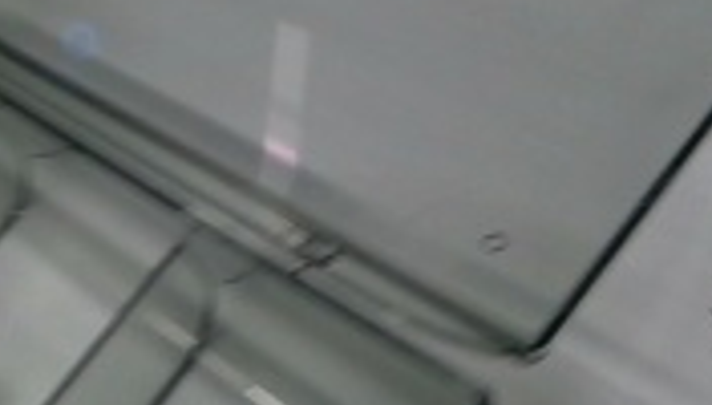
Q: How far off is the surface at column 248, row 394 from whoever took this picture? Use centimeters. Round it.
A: The surface at column 248, row 394 sits about 16 cm away.
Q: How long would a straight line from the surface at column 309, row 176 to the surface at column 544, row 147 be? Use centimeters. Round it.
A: Somewhere around 5 cm.
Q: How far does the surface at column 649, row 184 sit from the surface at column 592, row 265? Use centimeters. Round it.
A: ~2 cm
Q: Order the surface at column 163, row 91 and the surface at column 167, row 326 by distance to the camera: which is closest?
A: Closer: the surface at column 167, row 326
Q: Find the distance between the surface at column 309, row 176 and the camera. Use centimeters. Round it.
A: About 18 cm from the camera.
